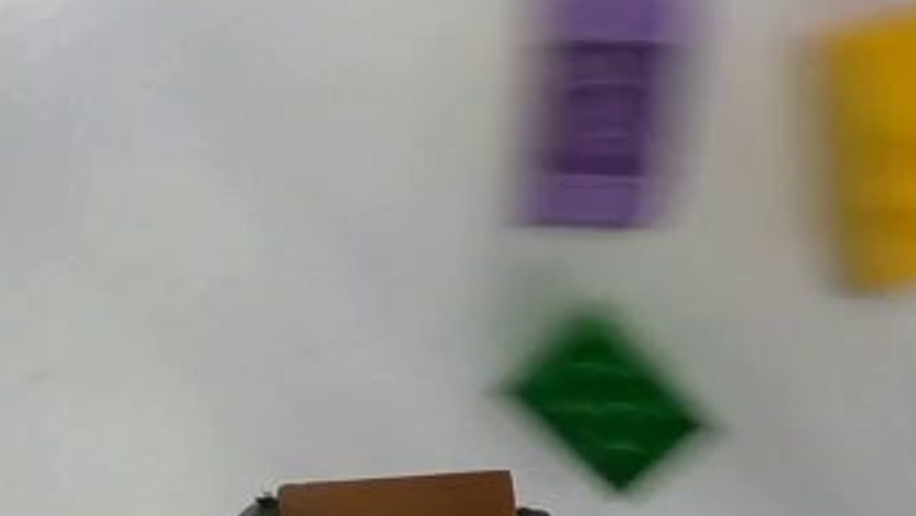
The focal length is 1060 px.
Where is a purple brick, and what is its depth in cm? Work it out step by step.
Position in the image: (613, 9)
Edge pixels: (541, 85), (675, 91)
Apparent size = sqrt((675 - 541)^2 + (91 - 85)^2) = 134 px
Real size ≈ 2.9 cm
Distance from the camera = focal length * real size / apparent size = 1060 * 2.9 / 134 = 22.9 cm
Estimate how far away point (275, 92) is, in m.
0.222
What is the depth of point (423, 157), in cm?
23.1
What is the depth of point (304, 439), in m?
0.266
